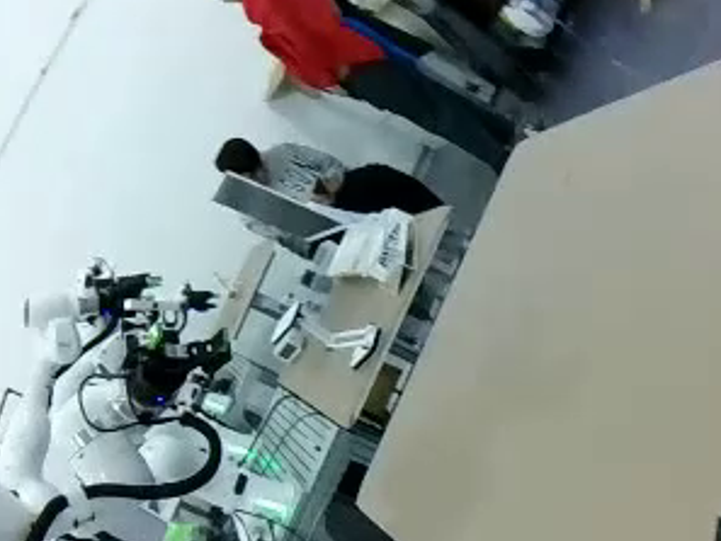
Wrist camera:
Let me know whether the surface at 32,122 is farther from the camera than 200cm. yep
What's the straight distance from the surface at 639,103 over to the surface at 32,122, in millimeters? My estimate is 3042mm.
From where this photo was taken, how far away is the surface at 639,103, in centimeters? It's roughly 96.2cm from the lens.
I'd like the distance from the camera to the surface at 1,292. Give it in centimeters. Close to 344.2cm.
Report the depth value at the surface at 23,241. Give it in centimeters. 346.1cm, roughly.
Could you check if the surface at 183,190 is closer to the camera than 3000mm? nope
